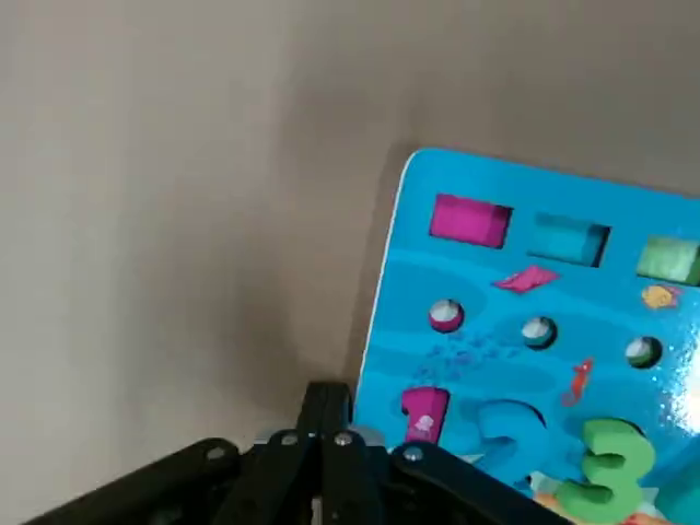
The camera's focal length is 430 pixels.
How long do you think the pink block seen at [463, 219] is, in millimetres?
about 25 mm
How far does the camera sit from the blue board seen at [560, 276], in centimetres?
about 14.0 cm
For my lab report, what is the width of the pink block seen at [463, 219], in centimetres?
about 1.4 cm
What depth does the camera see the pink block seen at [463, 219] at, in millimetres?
about 138 mm
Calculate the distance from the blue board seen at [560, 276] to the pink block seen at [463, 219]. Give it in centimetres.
about 3.8 cm
